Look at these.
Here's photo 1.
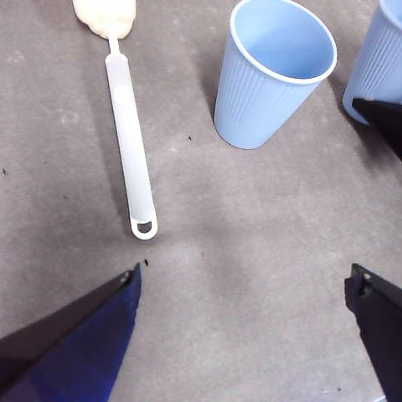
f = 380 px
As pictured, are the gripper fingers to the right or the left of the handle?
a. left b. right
b
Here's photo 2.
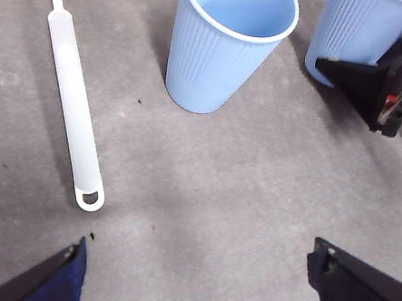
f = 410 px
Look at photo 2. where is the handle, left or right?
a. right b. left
b
